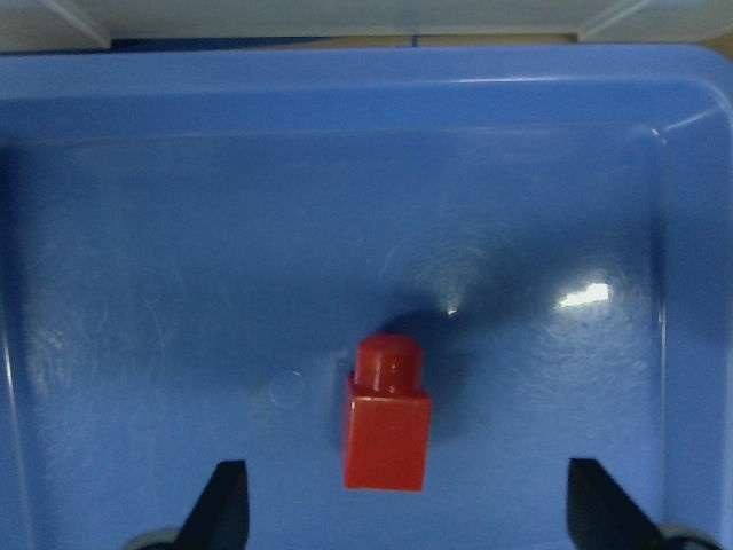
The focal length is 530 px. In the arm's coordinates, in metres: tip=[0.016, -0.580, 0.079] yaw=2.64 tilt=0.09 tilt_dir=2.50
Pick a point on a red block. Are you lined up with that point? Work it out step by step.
Red block: at (387, 403)
Going straight down, the gripper lands at: (390, 410)
Gap right in the picture: about -0.001 m
Gap up in the picture: about 0.003 m
Picture right, in the arm's axes = (cos(yaw), sin(yaw)) = (cos(2.64), sin(2.64)) = (-0.877, 0.481)
Picture up, in the arm's axes = (-sin(yaw), cos(yaw)) = (-0.481, -0.877)
Move = gap right * picture right + gap up * picture up = -0.001 * (-0.877, 0.481) + 0.003 * (-0.481, -0.877) = (-0.001, -0.003) m
Goal = tip + move = (0.016, -0.580) + (-0.001, -0.003) = (0.015, -0.583) m
Length of the move = sqrt((-0.001)^2 + (-0.003)^2) = 0.003 m
Lined up (within 0.02 m)? 0.003 < 0.02, so yes
